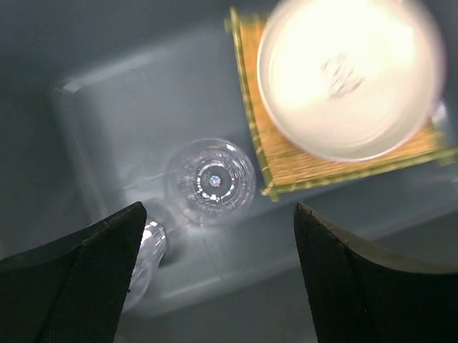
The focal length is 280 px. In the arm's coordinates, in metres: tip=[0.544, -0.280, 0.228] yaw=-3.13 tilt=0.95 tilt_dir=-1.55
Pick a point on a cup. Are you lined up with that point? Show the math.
Cup: at (211, 179)
Spot straight below the gripper: (225, 198)
Offset right in the image ≈ -0.018 m
Offset up in the image ≈ 0.023 m
Image right, in the arm's axes = (cos(yaw), sin(yaw)) = (cos(-3.13), sin(-3.13)) = (-1.000, -0.012)
Image up, in the arm's axes = (-sin(yaw), cos(yaw)) = (0.012, -1.000)
Move = offset right × image right + offset up × image up = -0.018 × (-1.000, -0.012) + 0.023 × (0.012, -1.000) = (0.018, -0.023) m
New position = tip + move = (0.544, -0.280) + (0.018, -0.023) = (0.562, -0.303) m
Distance to move = √(0.018² + (-0.023)²) = 0.029 m
Lined up (within 0.02 m)? 0.029 ≥ 0.02, so no
